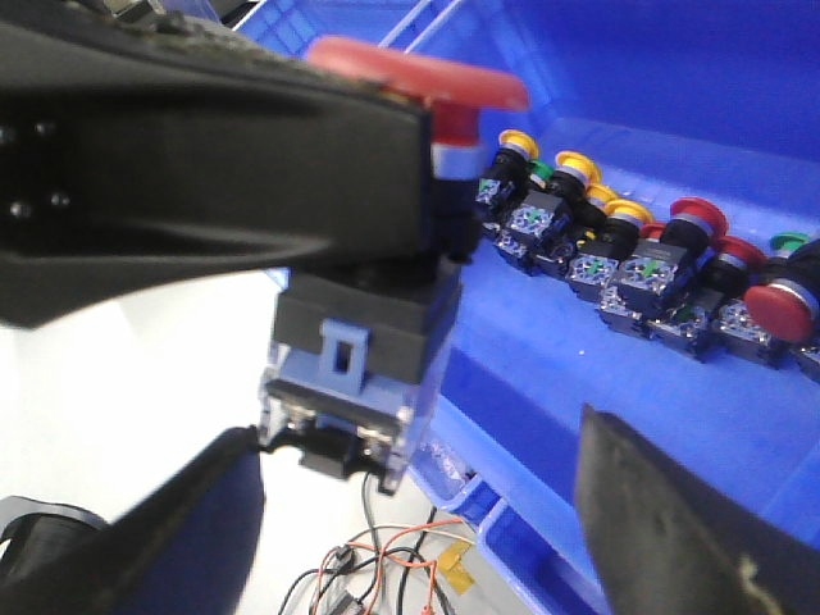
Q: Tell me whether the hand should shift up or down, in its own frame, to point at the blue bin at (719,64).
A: up
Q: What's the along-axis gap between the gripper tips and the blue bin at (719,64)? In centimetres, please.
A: 36.4 centimetres
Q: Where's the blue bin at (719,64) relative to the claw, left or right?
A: right
